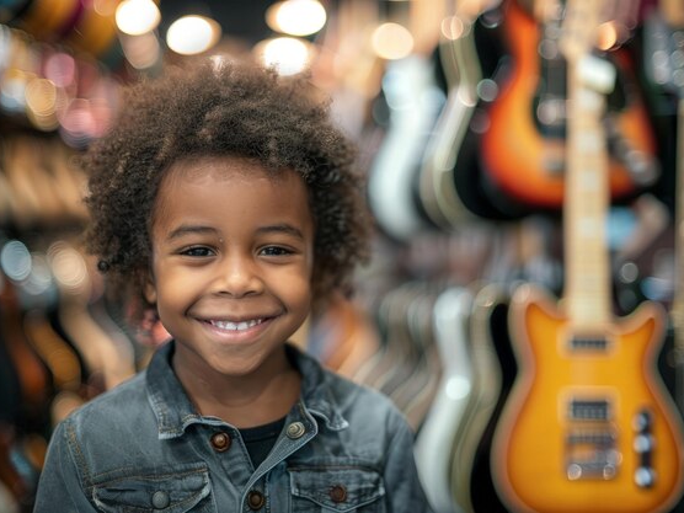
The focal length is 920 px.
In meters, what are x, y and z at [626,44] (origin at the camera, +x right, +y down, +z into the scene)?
(0.67, -0.50, 2.15)

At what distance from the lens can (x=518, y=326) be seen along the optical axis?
81.6 inches

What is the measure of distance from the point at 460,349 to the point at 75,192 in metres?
2.00

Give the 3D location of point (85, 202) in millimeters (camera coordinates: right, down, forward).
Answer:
(-401, -85, 1436)

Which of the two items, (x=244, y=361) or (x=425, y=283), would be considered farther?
(x=425, y=283)

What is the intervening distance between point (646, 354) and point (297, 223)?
110cm

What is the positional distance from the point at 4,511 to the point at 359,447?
155 centimetres

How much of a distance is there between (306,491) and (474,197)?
1.11m

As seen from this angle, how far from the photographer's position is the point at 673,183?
2.15 meters

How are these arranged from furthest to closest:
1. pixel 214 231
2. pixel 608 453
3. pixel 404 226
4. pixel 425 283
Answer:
pixel 425 283
pixel 404 226
pixel 608 453
pixel 214 231

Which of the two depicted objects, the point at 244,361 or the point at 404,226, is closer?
the point at 244,361

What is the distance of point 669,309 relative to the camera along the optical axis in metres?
2.26

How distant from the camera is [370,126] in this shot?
302 cm

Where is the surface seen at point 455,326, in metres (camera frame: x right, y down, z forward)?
(0.28, 0.17, 2.28)

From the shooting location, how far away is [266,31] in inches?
206

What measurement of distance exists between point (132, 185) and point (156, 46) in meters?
2.72

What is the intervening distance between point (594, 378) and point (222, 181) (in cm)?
113

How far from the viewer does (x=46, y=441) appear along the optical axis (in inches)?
120

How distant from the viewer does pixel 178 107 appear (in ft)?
4.29

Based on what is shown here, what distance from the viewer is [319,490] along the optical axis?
1.32 m

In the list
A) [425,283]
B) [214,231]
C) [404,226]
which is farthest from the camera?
[425,283]

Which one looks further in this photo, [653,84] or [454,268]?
[454,268]

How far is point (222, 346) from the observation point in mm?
1247
